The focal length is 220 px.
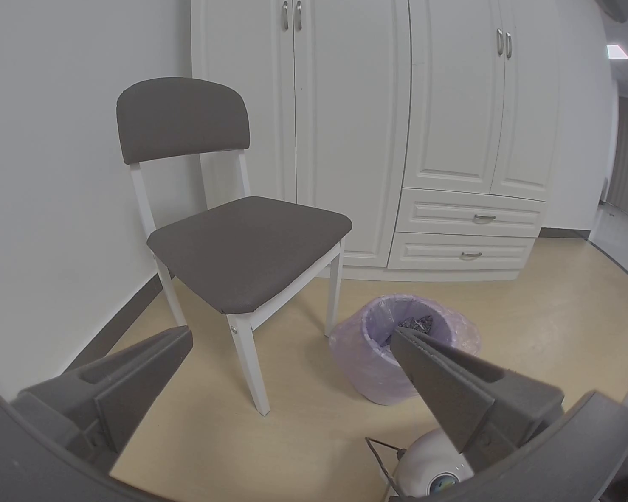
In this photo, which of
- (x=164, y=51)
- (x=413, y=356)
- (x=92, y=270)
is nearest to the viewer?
(x=413, y=356)

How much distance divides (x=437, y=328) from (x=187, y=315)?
848 mm

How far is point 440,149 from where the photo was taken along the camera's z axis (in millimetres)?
697

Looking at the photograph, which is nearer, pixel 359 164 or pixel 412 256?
pixel 359 164

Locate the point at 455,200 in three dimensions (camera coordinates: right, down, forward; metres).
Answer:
(0.567, -0.183, 0.786)

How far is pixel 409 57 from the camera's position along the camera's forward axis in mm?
538

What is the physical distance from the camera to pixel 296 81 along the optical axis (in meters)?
0.61

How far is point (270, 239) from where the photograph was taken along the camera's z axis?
43.0 centimetres

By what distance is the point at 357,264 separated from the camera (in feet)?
3.19

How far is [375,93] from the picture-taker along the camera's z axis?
61.5 centimetres

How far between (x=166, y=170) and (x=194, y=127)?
525mm

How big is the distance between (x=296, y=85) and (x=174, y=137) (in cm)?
45.0

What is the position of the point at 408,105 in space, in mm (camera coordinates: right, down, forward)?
(338, -481, 629)

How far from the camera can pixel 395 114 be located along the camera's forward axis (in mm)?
649

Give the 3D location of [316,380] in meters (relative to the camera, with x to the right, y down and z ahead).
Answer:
(0.013, 0.383, 0.614)

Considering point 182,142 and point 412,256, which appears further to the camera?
point 412,256

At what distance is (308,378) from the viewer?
0.62 meters

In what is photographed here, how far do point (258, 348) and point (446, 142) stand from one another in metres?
0.97

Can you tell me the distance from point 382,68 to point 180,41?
97.9 cm

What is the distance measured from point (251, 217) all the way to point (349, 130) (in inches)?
18.23

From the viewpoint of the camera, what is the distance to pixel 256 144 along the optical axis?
72.9 centimetres

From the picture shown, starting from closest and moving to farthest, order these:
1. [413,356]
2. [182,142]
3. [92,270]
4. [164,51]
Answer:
[413,356]
[182,142]
[92,270]
[164,51]

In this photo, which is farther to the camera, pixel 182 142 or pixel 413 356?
pixel 182 142
